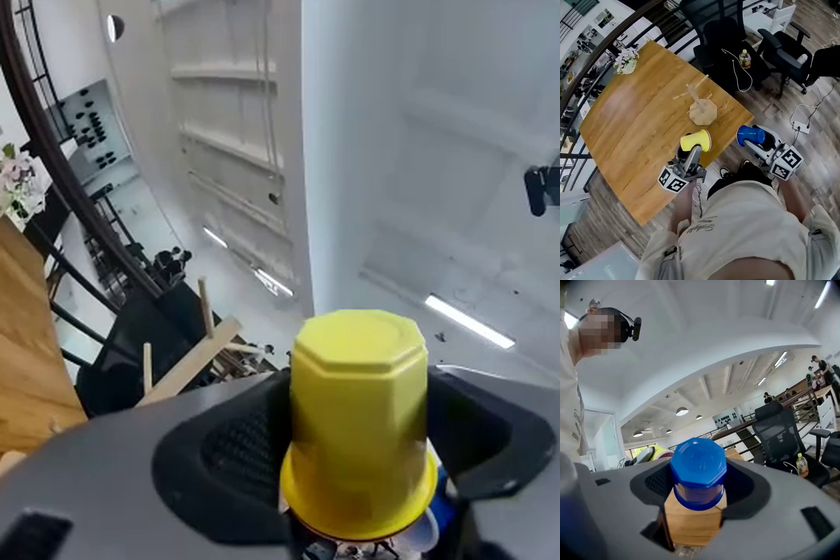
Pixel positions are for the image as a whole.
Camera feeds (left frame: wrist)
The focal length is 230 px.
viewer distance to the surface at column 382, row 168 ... 243 centimetres
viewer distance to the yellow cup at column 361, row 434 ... 7 centimetres
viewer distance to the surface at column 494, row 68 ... 94 centimetres
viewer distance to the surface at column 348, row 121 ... 154 centimetres
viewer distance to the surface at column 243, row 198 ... 549 centimetres
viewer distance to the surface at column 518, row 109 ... 100 centimetres
